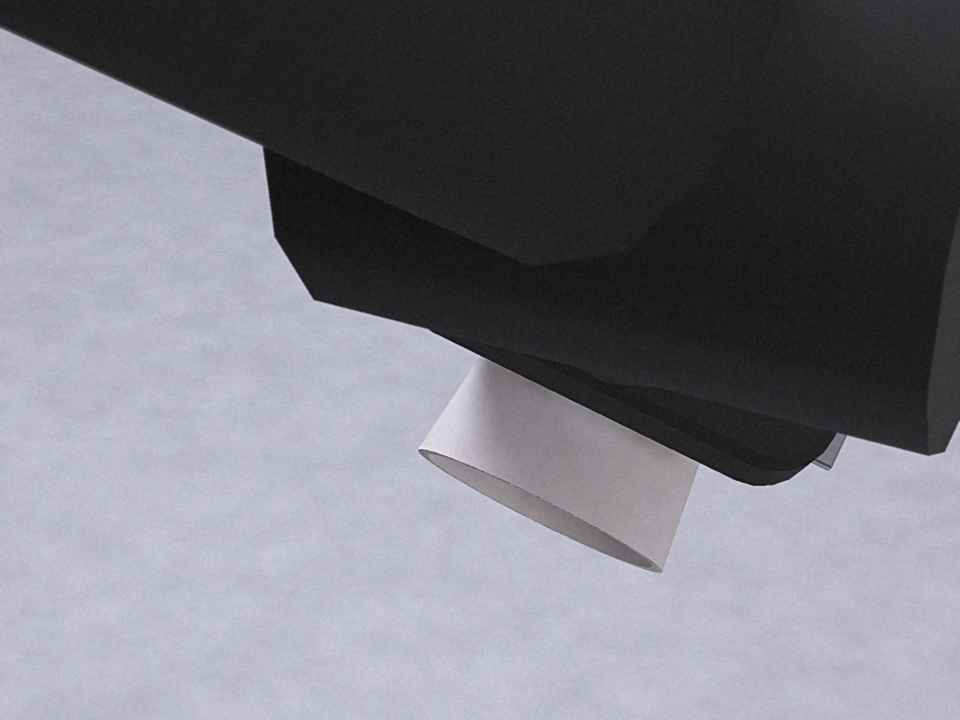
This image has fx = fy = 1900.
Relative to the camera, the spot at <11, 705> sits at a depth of 1.60 metres.
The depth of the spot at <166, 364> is 2.16 metres.
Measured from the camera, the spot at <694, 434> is 0.42 metres away.
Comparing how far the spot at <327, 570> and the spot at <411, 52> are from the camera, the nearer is the spot at <411, 52>.
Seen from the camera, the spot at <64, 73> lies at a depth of 3.01 metres.
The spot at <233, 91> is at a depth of 0.20 metres.
